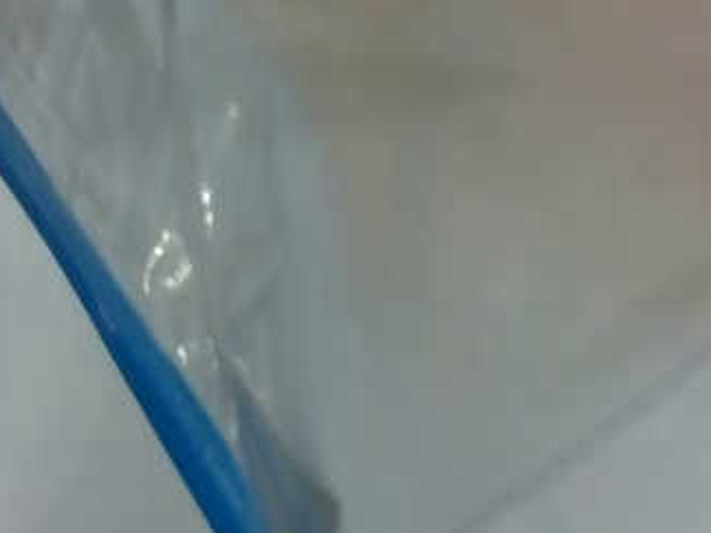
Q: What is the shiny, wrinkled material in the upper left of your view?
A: It is clear plastic, which looks like part of a bag.
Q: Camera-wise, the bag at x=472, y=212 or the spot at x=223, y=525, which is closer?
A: The bag at x=472, y=212
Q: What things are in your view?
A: A clear plastic bag with a blue edge, on a pale surface
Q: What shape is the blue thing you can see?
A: A long, narrow strip
